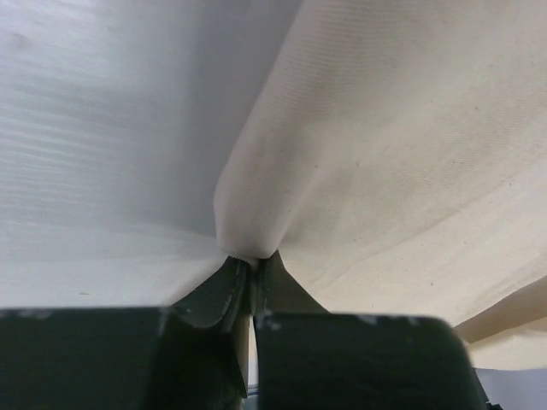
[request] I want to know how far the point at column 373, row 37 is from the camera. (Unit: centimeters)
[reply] About 8.8 centimeters.
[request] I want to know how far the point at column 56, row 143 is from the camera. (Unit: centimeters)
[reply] About 8.6 centimeters.
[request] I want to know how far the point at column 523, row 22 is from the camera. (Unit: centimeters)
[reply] About 9.3 centimeters.
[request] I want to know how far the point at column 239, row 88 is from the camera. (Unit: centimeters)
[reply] About 8.4 centimeters.
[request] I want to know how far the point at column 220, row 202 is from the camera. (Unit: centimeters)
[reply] About 11.9 centimeters.
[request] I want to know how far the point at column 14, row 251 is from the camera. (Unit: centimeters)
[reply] About 11.9 centimeters.
